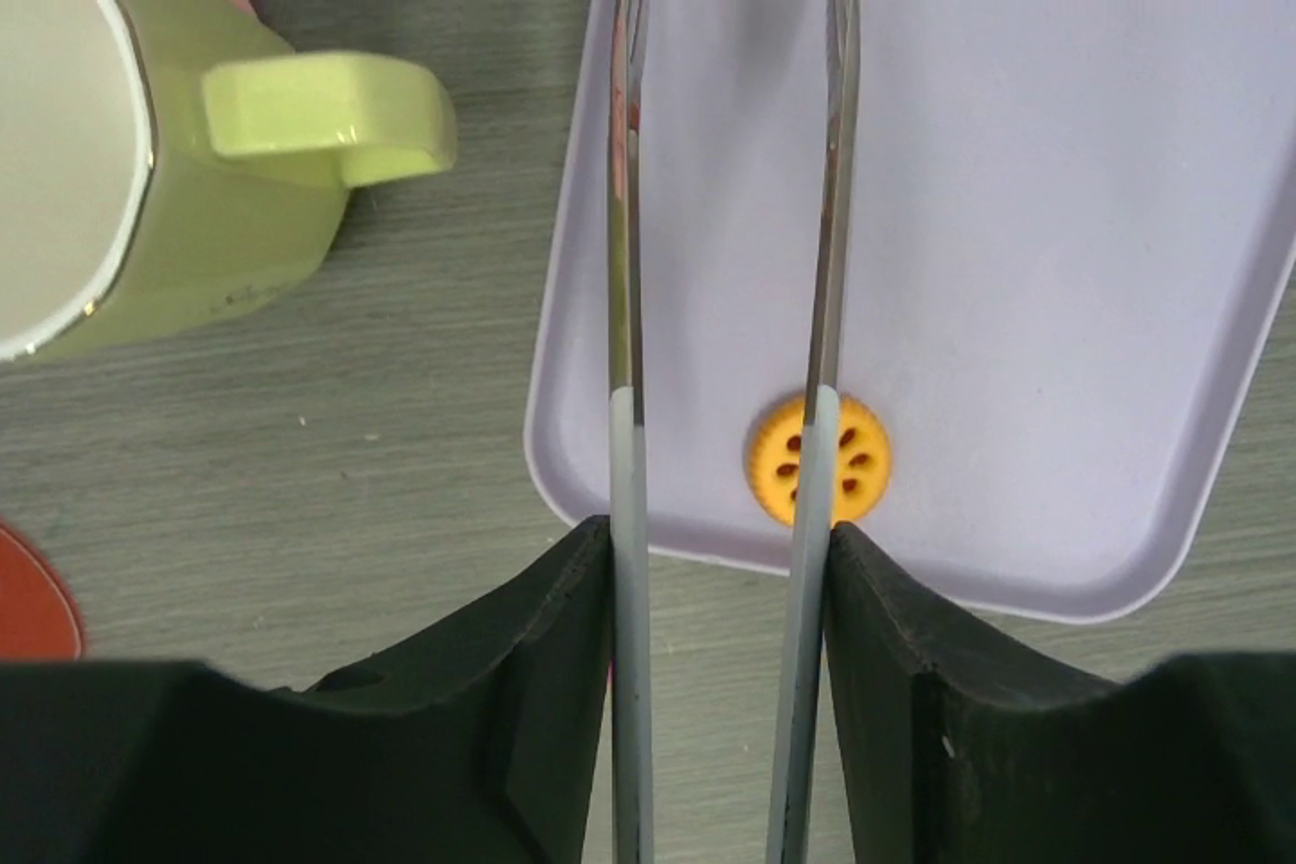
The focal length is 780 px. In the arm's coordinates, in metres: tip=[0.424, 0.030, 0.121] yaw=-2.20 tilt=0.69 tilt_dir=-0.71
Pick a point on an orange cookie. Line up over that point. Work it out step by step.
Orange cookie: pixel (861, 432)
Where the gripper would land: (700, 439)
Error right in the picture ≈ 0.050 m
Error up in the picture ≈ 0.003 m
Picture right, in the arm's axes = (cos(yaw), sin(yaw)) = (cos(-2.20), sin(-2.20)) = (-0.589, -0.808)
Picture up, in the arm's axes = (-sin(yaw), cos(yaw)) = (0.808, -0.589)
Move = error right · picture right + error up · picture up = 0.050 · (-0.589, -0.808) + 0.003 · (0.808, -0.589) = (-0.027, -0.042) m
Goal = tip + move = (0.424, 0.030) + (-0.027, -0.042) = (0.397, -0.012) m
Distance to move = √((-0.027)² + (-0.042)²) = 0.050 m
Lined up before moving (within 0.02 m)? 0.050 ≥ 0.02, so no
